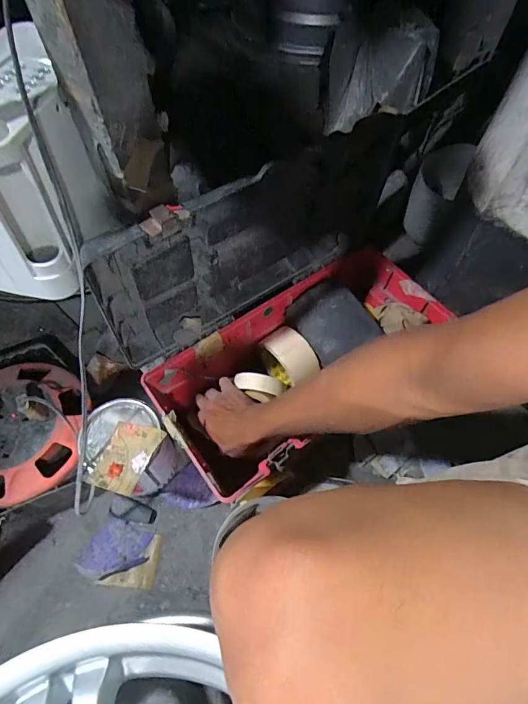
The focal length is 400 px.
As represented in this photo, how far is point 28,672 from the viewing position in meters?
0.329

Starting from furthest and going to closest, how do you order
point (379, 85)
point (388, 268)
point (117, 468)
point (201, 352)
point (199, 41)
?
point (199, 41) > point (379, 85) > point (388, 268) > point (201, 352) > point (117, 468)

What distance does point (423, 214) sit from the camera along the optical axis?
2.435ft

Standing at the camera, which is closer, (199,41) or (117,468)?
(117,468)

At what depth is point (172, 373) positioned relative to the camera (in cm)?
54.0

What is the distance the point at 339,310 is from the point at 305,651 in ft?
1.567

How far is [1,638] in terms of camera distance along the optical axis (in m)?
0.502

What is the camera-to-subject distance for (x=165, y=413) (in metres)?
0.495

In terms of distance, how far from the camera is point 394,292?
645mm

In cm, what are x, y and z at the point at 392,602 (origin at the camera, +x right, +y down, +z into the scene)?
(5.2, 10.1, 16.3)

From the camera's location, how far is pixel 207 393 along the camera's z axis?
60.3cm

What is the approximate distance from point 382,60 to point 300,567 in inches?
33.65

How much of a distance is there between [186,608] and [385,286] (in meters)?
0.549

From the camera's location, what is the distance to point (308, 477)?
0.645 metres

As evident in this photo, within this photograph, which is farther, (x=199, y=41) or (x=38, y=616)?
(x=199, y=41)

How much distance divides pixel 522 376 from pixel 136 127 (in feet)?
1.146

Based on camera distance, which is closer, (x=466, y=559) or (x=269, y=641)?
(x=269, y=641)

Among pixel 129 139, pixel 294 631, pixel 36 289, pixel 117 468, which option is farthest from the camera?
pixel 117 468

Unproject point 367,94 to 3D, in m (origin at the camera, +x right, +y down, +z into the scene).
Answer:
(0.198, -0.490, 0.766)

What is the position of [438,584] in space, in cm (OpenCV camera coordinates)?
(7.4, 9.9, 17.2)

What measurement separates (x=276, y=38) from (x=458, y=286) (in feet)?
2.250

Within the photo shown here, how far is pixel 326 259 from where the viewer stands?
62.2 centimetres

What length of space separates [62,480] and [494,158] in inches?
25.28
